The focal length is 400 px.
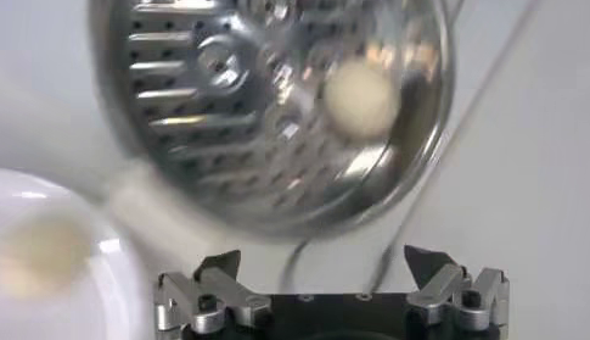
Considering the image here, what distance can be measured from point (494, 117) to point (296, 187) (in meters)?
0.390

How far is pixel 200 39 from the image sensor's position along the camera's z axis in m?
0.342

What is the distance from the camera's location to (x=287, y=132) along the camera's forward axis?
0.374 meters

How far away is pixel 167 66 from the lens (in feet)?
1.089

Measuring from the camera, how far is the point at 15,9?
41.4cm

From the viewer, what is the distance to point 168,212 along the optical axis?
0.915ft

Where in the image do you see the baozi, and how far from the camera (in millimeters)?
(358, 95), 353 millimeters

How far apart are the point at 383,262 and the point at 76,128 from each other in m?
0.431

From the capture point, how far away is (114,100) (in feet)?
1.023

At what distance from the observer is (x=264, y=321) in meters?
0.150

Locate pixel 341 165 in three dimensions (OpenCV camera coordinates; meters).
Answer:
(0.045, -0.005, 0.388)

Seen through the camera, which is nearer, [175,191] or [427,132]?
[175,191]

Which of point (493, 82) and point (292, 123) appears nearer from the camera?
point (292, 123)

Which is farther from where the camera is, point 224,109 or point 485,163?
point 485,163

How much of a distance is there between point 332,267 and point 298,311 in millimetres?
406

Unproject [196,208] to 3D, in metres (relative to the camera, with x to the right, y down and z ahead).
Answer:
(-0.069, 0.027, 0.286)

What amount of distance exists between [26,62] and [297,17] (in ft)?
0.934

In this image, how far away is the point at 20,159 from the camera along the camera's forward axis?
0.415 metres
